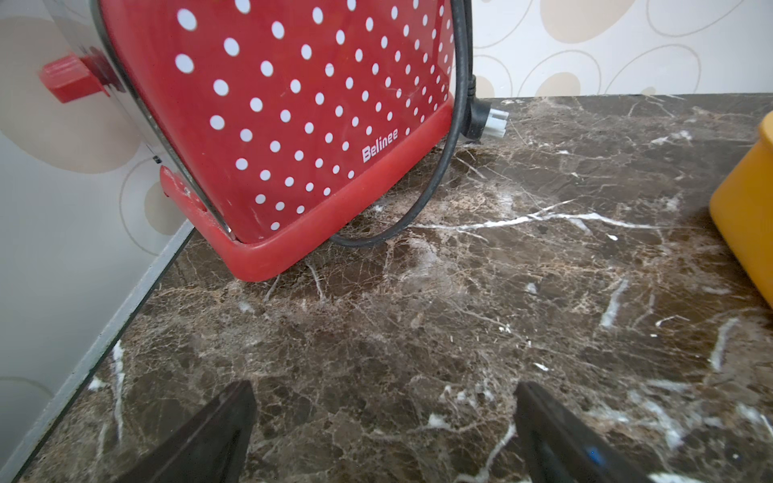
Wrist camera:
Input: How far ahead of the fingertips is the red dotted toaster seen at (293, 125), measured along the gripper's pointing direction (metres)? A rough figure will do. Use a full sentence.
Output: Along the gripper's pointing direction, the red dotted toaster seen at (293, 125) lies ahead of the fingertips by 0.11 metres.
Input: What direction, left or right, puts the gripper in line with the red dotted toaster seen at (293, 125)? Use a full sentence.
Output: For alignment with the red dotted toaster seen at (293, 125), the direction of travel is left.
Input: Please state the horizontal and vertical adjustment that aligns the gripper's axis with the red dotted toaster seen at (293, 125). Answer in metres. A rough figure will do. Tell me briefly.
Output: You'd move 0.05 metres to the left and 0.07 metres up.
